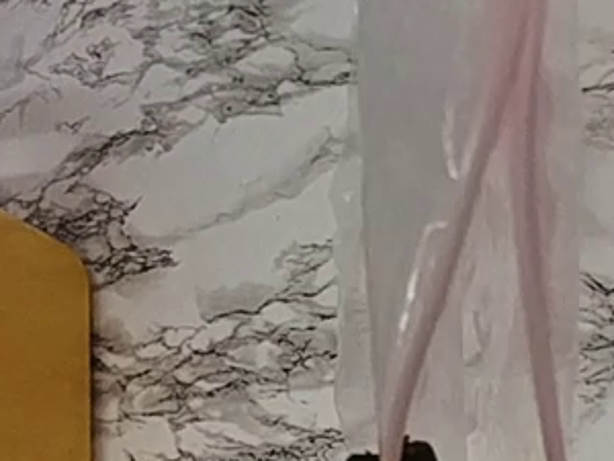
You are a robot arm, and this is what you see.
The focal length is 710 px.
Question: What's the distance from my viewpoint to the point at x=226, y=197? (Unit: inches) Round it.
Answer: The depth is 18 in.

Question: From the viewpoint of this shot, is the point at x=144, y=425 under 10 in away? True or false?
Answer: False.

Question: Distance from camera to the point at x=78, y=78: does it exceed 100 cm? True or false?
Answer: False.

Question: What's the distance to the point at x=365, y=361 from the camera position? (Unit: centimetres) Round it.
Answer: I'd estimate 40 cm.

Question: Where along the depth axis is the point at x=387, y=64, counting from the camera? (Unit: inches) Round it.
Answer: Close to 17 in.

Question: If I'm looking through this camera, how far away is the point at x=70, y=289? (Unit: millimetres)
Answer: 453 mm or so.

